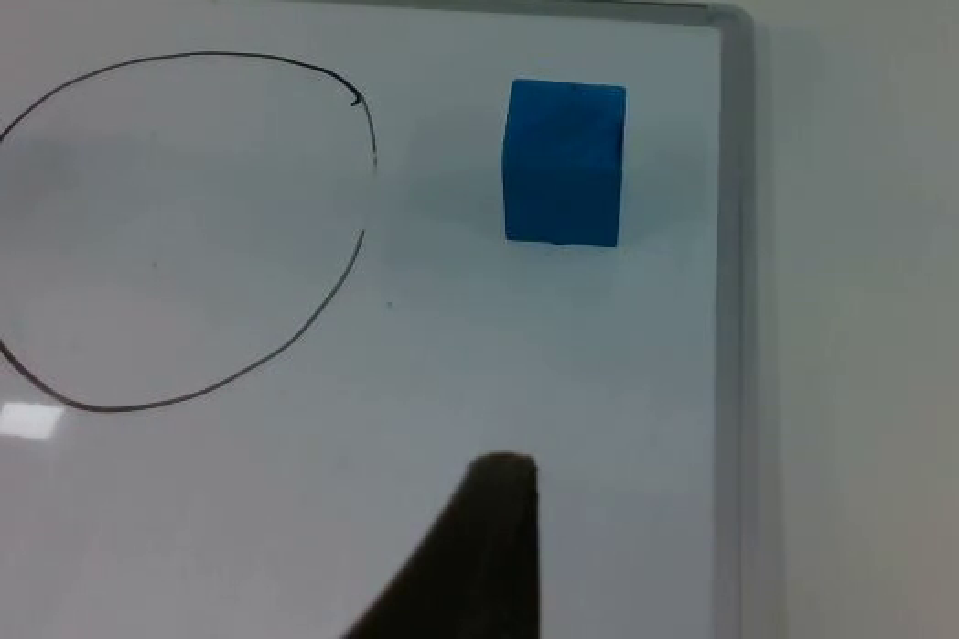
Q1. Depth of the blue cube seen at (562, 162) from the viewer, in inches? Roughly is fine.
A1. 17

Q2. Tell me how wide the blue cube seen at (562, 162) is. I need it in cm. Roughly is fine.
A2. 5

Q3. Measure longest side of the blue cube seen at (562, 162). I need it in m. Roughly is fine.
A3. 0.07

